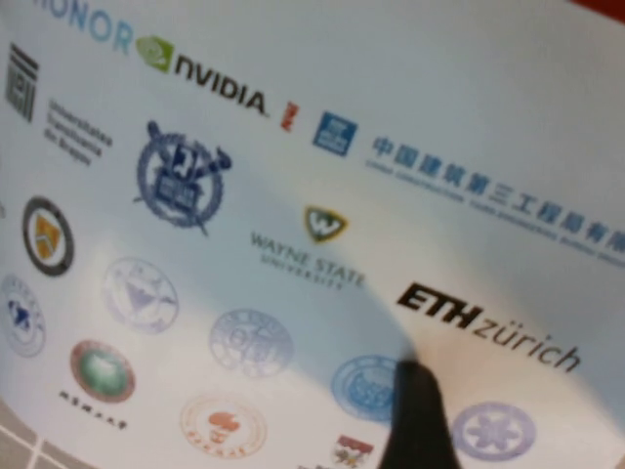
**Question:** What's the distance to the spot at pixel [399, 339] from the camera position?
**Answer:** 11.7cm

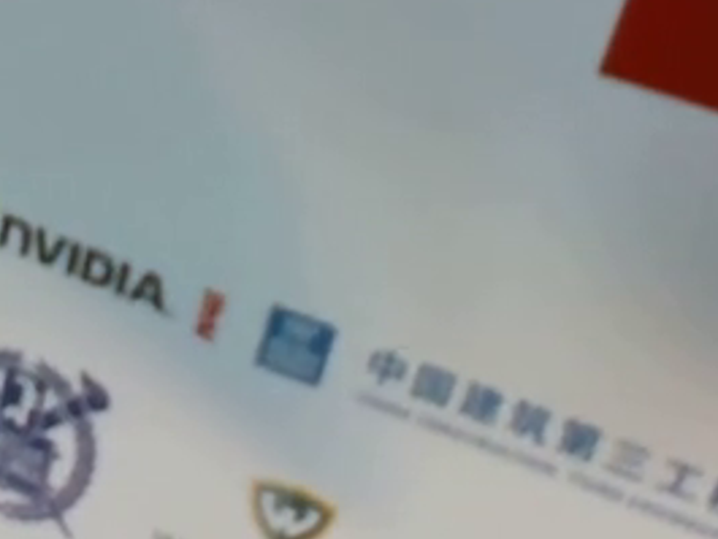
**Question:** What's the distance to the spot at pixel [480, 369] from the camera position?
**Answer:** 15.9cm

